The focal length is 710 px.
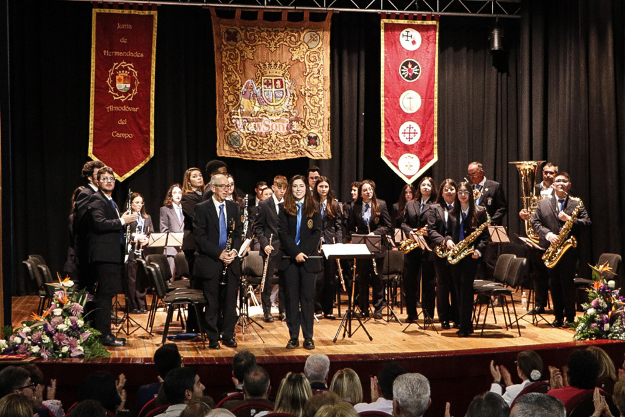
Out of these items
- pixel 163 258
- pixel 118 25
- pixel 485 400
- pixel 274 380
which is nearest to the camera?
pixel 485 400

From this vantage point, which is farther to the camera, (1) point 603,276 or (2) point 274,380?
(1) point 603,276

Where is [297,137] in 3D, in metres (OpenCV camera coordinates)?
(-0.26, -1.19, 11.96)

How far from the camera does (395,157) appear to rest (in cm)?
1214

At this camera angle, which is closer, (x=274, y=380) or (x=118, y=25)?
(x=274, y=380)

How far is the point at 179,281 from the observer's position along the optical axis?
8227mm

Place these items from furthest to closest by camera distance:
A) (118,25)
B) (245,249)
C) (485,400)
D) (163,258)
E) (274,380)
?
(118,25)
(163,258)
(245,249)
(274,380)
(485,400)

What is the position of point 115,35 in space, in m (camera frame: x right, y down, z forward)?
(-3.14, -2.76, 11.30)

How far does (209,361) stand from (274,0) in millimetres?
8265

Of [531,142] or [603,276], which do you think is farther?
[531,142]

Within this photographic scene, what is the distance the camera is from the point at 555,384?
14.5ft

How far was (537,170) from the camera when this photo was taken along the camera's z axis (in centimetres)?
1130

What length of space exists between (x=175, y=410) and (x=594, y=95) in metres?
8.15

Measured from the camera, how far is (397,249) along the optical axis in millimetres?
10125

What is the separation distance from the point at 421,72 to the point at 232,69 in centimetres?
322

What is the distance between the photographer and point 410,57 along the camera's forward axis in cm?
1205

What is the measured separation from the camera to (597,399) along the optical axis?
3.45 metres

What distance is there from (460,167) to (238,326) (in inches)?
233

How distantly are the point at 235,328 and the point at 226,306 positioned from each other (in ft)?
4.38

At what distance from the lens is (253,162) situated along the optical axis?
12.4 m

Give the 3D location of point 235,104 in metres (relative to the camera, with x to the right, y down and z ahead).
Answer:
(-1.27, -1.72, 11.73)

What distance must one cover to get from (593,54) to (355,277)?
4.90m

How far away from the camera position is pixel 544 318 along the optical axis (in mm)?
8453
